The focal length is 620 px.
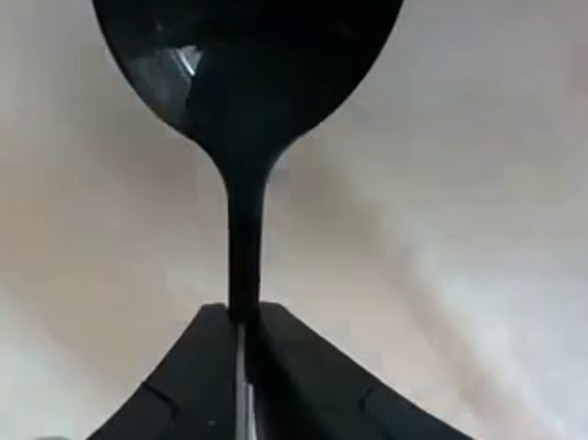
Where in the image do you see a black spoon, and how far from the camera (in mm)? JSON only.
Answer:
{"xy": [251, 8], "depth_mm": 97}

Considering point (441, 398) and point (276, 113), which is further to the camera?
point (441, 398)

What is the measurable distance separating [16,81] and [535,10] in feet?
0.308

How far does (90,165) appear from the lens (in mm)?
117

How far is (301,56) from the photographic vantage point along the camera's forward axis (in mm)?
101

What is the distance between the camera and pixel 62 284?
124 mm

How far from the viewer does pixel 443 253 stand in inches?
5.03

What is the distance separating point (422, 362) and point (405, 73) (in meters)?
0.059

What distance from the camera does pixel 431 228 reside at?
4.97 inches

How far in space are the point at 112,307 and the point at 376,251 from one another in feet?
0.181

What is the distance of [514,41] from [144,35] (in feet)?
0.213

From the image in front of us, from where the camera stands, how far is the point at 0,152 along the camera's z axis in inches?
4.53

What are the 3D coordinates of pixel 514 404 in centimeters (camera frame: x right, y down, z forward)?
(4.6, 3.9, 13.9)

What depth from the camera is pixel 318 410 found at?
0.228ft

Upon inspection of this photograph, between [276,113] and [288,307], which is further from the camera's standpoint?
[288,307]

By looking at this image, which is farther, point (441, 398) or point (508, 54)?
point (441, 398)

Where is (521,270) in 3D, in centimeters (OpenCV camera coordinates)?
(4.4, 1.0, 13.0)

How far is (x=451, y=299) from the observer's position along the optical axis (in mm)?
131
